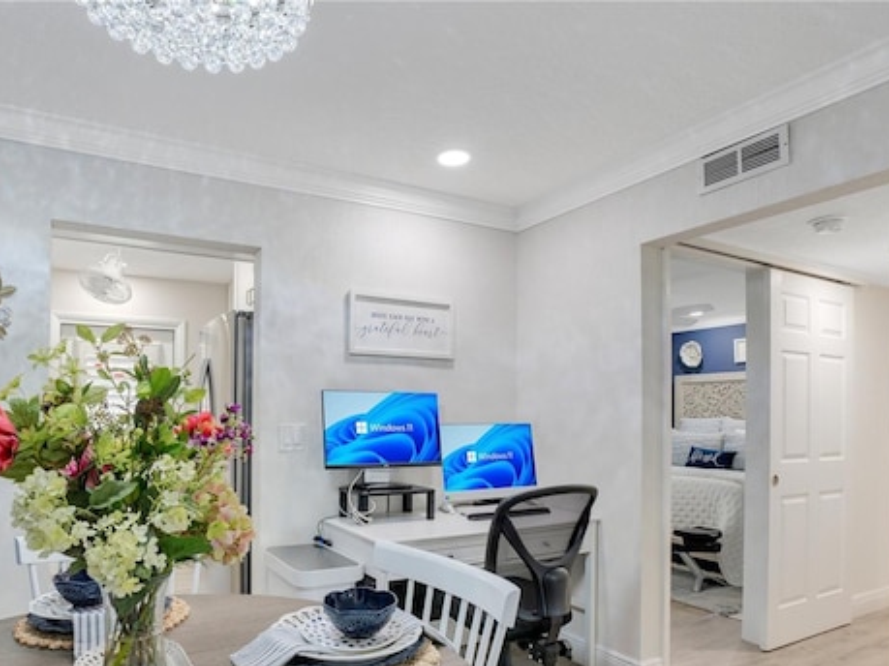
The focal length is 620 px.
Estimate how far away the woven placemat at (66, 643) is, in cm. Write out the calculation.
Edge pixels: (13, 639), (190, 614)
Actual span ≈ 37.8 cm
Span in pixels = √((190 - 13)² + (639 - 614)²) = 179 px
Distance = focal length × actual span / span in pixels = 620 × 37.8 / 179 = 130.9 cm
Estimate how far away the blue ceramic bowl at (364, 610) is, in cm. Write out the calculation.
Edge pixels: (323, 608), (396, 608)
Actual span ≈ 13.9 cm
Span in pixels = 396 - 323 = 73 px
Distance = focal length × actual span / span in pixels = 620 × 13.9 / 73 = 118.1 cm
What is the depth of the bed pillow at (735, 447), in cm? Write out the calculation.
Edge pixels: (735, 429), (735, 470)
Actual span ≈ 38.8 cm
Span in pixels = 470 - 429 = 41 px
Distance = focal length × actual span / span in pixels = 620 × 38.8 / 41 = 586.7 cm
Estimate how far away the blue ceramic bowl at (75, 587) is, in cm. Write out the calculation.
Edge pixels: (54, 587), (100, 587)
Actual span ≈ 10.0 cm
Span in pixels = 100 - 54 = 46 px
Distance = focal length × actual span / span in pixels = 620 × 10.0 / 46 = 134.8 cm
